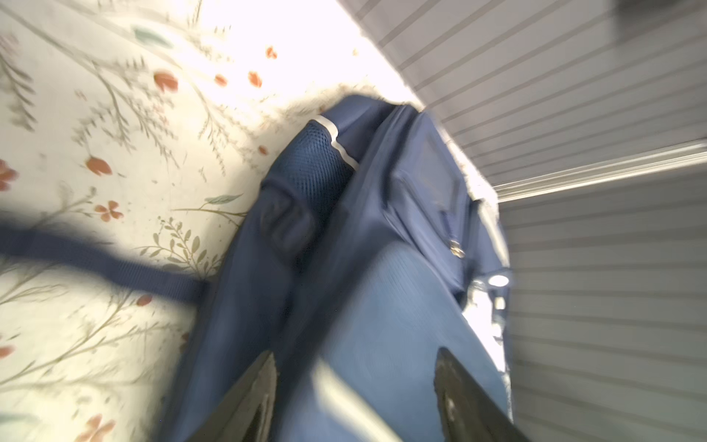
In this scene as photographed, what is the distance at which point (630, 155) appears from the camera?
585mm

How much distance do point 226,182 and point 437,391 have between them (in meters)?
0.196

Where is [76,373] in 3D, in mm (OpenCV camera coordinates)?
(-150, 77, 133)

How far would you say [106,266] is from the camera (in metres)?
0.147

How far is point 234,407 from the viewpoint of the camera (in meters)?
0.067

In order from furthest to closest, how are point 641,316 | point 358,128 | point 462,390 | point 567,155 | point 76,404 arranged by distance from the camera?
point 567,155
point 641,316
point 358,128
point 76,404
point 462,390

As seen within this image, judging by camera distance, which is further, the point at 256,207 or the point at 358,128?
the point at 358,128

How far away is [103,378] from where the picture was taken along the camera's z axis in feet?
0.459

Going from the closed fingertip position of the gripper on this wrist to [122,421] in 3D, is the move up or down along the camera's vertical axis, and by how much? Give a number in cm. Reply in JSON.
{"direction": "down", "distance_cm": 5.8}

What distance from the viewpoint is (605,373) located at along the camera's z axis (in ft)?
1.759

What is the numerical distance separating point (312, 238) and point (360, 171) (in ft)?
0.247

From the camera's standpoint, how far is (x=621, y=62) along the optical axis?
40.2 cm

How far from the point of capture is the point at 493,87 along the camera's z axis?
476mm

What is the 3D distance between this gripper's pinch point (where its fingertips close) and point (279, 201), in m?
0.140

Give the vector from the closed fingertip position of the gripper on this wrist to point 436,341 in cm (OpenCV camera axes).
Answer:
(7.1, 4.6, 11.7)

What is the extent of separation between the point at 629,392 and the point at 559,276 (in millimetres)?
239

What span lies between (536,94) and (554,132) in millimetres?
132

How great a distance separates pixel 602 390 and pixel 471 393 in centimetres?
74.8

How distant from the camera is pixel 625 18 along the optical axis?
13.74 inches

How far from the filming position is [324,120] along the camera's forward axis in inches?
9.55

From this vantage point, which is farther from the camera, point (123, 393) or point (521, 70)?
point (521, 70)

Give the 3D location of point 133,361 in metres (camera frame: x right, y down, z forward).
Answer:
(-0.134, 0.080, 0.149)

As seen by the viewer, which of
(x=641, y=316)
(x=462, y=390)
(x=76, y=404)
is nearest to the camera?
(x=462, y=390)

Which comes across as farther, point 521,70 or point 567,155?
point 567,155

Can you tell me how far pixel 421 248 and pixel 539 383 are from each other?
63.4 cm

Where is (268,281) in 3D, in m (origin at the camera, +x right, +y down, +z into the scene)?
(-0.063, 0.043, 0.186)

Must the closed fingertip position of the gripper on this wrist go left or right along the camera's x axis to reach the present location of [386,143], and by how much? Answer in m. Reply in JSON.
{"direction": "right", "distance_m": 0.035}
